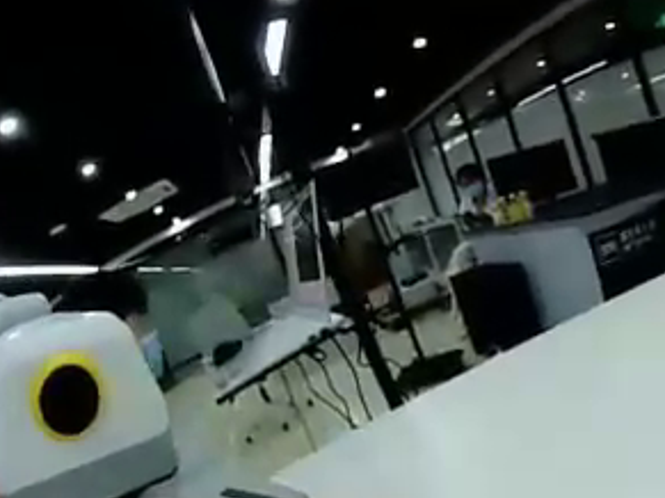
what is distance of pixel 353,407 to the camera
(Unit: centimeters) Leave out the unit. 308.0
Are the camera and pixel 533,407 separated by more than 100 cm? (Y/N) N.
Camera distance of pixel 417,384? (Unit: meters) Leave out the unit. 2.843
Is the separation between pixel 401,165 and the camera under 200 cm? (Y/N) N.
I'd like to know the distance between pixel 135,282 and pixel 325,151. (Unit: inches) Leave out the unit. 100.3
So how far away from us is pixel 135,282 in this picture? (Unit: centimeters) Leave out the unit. 517.7
